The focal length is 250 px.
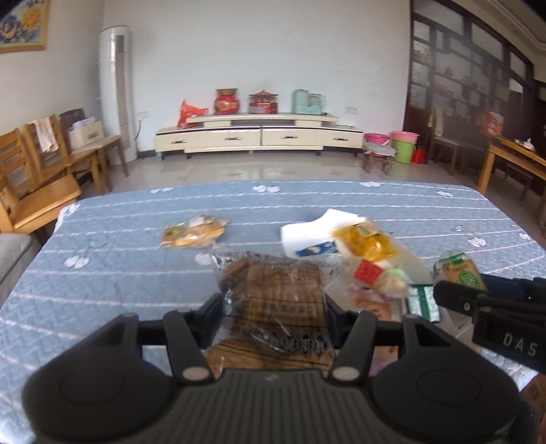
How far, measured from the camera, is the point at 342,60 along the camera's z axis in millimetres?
2318

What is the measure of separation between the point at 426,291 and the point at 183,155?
9.430ft

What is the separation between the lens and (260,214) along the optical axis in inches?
20.48

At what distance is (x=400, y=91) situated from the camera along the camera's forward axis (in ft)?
8.332

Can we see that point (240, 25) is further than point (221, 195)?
Yes

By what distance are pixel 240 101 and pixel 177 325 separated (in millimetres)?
2866

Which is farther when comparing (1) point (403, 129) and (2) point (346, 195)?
(1) point (403, 129)

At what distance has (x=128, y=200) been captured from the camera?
585 mm

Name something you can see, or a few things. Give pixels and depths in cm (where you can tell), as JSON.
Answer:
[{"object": "clear-wrapped brown pastry packet", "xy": [278, 297]}, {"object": "tabletop", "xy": [119, 260], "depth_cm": 38.9}, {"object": "lone snack bag", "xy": [192, 232], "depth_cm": 39.7}, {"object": "green-labelled packet", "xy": [460, 272], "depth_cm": 16.6}]

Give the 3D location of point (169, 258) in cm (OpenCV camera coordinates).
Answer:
(-17.0, 3.2, 39.8)

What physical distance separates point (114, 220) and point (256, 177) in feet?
5.631

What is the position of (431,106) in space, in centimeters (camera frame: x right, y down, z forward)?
(224.2, -186.6, 270.4)

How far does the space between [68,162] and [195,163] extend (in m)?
1.336

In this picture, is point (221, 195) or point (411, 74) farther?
point (411, 74)

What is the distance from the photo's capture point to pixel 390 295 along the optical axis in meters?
0.276

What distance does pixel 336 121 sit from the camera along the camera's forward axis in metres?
2.703

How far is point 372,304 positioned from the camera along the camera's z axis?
273mm

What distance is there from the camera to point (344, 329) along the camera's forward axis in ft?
0.301
